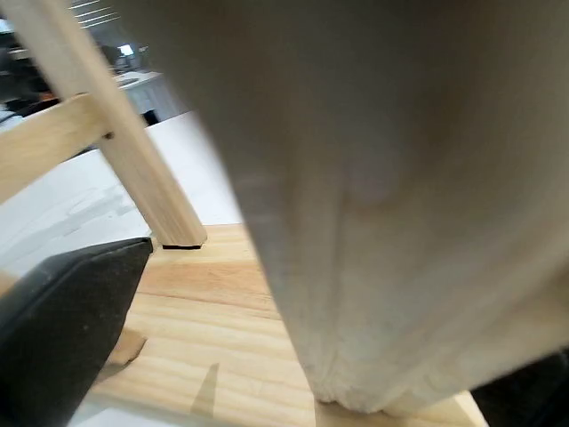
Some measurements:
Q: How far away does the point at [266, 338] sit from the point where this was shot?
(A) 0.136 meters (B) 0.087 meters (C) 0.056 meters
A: (A)
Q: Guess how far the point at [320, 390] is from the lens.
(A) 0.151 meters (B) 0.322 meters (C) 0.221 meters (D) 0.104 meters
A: (D)
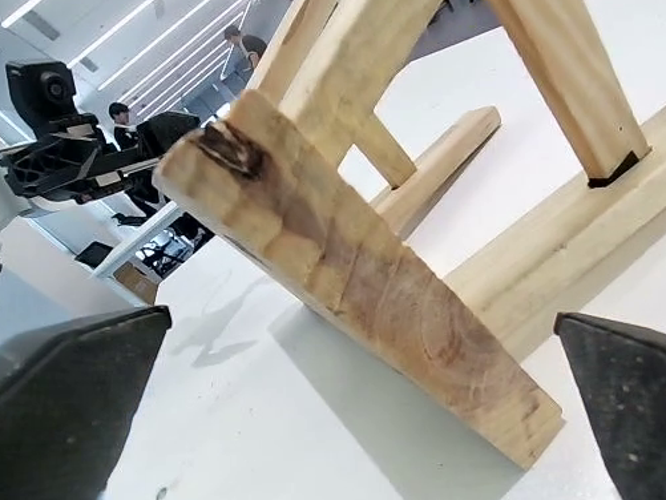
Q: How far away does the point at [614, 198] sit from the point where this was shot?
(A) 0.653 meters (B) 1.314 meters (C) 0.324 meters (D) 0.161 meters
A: (D)
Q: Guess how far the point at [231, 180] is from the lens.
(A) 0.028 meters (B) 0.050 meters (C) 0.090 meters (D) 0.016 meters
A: (C)
